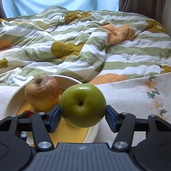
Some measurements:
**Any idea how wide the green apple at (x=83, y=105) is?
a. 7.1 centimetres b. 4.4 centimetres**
b.

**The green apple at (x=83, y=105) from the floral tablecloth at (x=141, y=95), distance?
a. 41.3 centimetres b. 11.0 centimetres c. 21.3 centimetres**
c.

